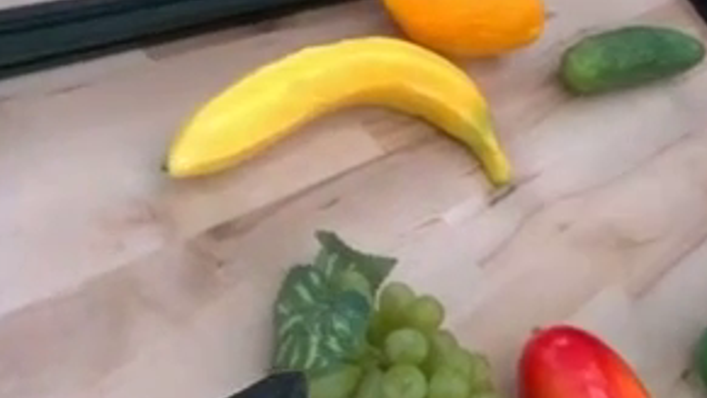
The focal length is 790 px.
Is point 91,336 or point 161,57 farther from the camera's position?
point 161,57

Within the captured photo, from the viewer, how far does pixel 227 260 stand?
0.366 m

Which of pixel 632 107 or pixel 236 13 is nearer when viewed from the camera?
pixel 236 13

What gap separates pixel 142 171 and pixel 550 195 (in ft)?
0.780

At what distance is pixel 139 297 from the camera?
1.122ft

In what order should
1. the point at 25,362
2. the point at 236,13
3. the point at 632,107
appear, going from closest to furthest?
the point at 25,362 < the point at 236,13 < the point at 632,107

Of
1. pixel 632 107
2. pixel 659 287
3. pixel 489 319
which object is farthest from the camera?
pixel 632 107

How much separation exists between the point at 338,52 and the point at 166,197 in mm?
113

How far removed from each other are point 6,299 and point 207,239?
0.082 m

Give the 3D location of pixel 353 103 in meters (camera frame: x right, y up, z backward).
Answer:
(0.002, 0.050, -0.429)

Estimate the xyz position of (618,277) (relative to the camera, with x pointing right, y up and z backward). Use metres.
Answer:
(0.164, -0.048, -0.468)

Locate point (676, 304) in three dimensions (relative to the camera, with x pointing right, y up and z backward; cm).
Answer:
(20.8, -6.8, -47.9)

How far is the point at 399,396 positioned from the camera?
1.032 ft

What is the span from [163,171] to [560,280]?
8.69 inches

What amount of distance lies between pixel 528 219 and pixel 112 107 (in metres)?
0.228

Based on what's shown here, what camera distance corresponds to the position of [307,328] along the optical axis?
32.9 cm

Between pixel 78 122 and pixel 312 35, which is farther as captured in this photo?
pixel 312 35

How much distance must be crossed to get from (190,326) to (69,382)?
51 millimetres

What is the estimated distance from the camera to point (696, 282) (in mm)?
496

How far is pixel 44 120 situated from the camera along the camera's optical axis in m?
0.368

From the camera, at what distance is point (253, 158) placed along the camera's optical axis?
15.82 inches

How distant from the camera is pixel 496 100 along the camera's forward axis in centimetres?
50.5

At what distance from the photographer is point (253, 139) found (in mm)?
380
